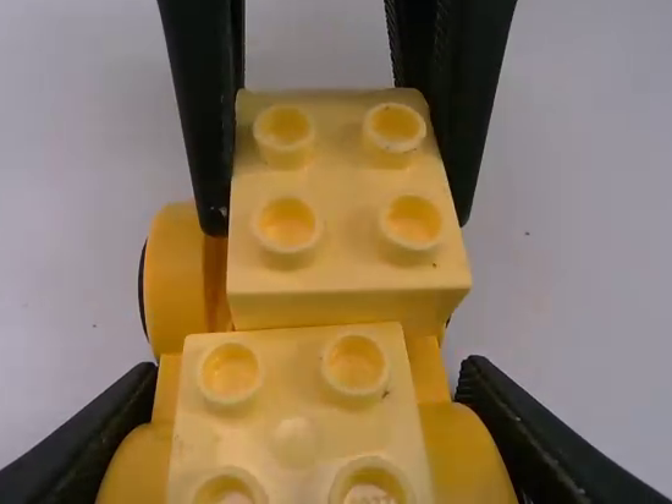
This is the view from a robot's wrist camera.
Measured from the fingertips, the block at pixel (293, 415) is 3.7 centimeters away.
